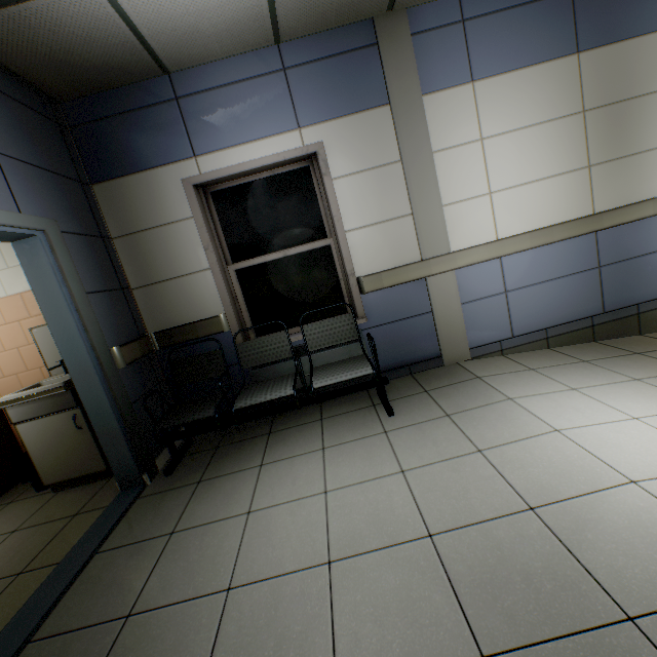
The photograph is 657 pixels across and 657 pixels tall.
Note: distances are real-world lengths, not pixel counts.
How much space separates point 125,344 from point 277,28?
2945mm

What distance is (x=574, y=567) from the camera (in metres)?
1.28

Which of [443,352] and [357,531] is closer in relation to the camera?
[357,531]

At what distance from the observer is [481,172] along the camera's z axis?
3182 millimetres

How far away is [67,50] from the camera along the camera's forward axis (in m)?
2.37

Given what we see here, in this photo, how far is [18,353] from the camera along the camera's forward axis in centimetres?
331

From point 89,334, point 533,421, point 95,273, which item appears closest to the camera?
point 533,421

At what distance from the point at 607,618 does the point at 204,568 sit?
68.4 inches

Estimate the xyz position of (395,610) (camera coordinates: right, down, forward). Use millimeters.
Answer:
(265, 1110, 1294)

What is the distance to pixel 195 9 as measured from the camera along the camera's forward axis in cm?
231

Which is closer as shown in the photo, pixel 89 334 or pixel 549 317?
pixel 89 334

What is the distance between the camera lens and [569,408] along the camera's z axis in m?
2.30

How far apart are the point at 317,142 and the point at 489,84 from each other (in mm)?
1671

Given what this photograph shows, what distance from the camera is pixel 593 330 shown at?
138 inches

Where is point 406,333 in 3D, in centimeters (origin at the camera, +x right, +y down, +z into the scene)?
(81, 5, 345)

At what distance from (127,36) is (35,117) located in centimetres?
98

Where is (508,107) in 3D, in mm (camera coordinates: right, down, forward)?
(1691, -2077, 3084)

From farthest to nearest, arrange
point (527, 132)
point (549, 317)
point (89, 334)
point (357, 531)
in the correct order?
point (549, 317), point (527, 132), point (89, 334), point (357, 531)

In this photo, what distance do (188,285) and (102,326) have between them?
84cm

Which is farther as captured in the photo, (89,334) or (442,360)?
(442,360)

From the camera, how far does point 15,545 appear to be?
2379 mm

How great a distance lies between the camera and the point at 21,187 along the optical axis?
7.41 ft

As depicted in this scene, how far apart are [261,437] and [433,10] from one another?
412 centimetres
